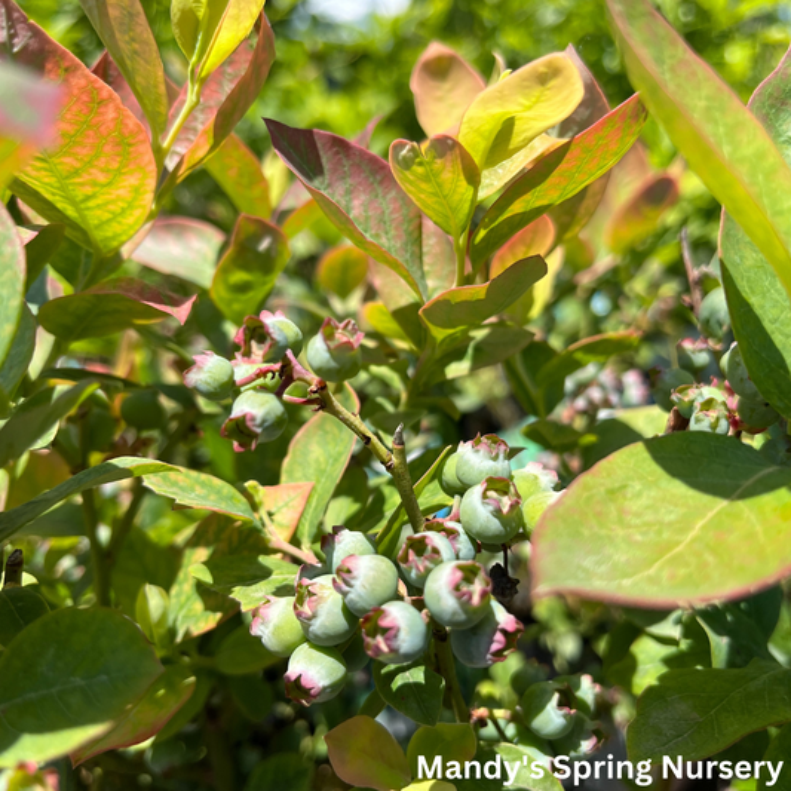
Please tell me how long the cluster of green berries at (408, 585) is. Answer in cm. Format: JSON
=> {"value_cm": 4.6}
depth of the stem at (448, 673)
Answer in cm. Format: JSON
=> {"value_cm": 18.1}
